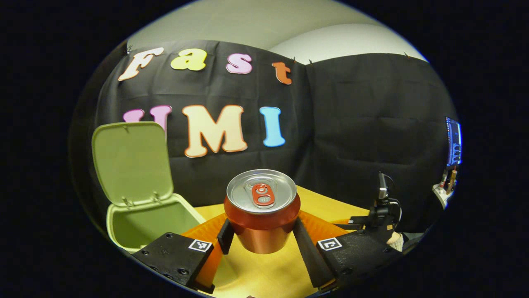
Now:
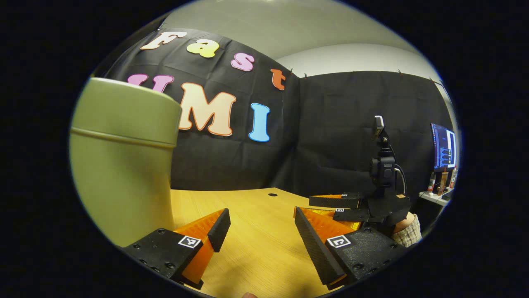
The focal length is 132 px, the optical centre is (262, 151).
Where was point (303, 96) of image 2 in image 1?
[313, 85]
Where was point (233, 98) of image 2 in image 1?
[240, 109]
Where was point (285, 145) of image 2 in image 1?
[302, 142]
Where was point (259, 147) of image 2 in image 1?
[276, 151]
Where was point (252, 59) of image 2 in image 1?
[248, 58]
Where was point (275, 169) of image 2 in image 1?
[295, 167]
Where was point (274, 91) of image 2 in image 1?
[281, 87]
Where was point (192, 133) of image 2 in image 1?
[209, 156]
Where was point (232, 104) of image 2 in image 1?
[240, 116]
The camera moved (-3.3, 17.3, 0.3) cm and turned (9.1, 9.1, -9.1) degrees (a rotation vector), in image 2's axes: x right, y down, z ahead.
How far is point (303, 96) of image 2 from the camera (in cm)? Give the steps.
In image 1: (313, 85)
Lens distortion: too large to triangulate
Depth by eye ≈ 114.3 cm
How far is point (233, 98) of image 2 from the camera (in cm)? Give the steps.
In image 1: (240, 109)
Lens distortion: too large to triangulate
Depth by eye ≈ 72.8 cm
